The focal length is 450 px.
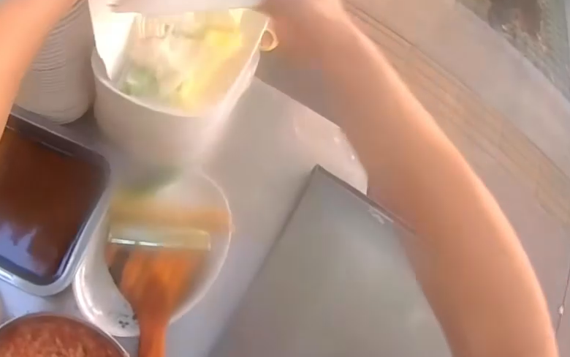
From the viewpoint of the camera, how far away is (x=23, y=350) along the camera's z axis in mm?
362

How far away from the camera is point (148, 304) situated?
47.1cm

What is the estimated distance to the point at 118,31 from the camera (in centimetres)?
39.7

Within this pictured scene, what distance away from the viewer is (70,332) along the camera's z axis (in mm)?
385

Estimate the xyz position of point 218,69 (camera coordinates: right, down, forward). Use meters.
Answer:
(-0.063, -0.108, 0.434)

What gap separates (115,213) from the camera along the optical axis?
49.3 cm

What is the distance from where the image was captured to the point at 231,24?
1.494 ft

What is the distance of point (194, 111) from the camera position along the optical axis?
41.7 centimetres

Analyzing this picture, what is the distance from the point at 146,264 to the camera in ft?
1.609

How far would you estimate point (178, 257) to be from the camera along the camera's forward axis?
508 mm
